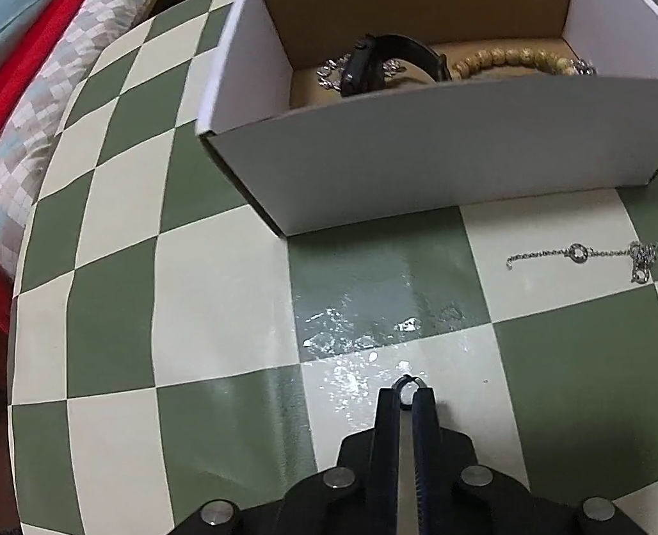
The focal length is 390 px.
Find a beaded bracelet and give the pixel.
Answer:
(502, 57)

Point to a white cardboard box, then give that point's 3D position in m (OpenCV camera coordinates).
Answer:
[437, 168], at (0.038, -0.036, 0.135)

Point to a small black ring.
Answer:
(406,380)

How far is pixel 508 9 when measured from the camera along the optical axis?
17.4 centimetres

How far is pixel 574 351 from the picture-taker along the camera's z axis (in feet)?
0.410

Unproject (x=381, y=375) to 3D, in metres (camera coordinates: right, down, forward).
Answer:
(0.019, 0.040, 0.143)

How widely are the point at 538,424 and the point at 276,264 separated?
12.6 centimetres

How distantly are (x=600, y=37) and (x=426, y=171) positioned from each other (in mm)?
136

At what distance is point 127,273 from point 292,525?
180mm

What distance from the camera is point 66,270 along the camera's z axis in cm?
22.0

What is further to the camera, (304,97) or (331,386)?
(304,97)

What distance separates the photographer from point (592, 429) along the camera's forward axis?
11.2 centimetres

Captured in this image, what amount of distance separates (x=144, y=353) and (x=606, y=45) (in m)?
0.281

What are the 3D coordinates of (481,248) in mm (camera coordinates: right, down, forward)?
(61, -8, 151)

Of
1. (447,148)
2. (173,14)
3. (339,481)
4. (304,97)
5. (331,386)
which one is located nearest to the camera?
(339,481)

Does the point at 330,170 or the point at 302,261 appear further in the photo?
the point at 302,261

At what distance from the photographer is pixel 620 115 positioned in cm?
10.1

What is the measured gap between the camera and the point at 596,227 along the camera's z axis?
14.0cm

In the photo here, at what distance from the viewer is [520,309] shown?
5.40 inches

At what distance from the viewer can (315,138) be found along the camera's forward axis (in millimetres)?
118

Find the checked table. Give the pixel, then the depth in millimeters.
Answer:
(577, 347), 125 millimeters

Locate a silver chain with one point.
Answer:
(610, 251)
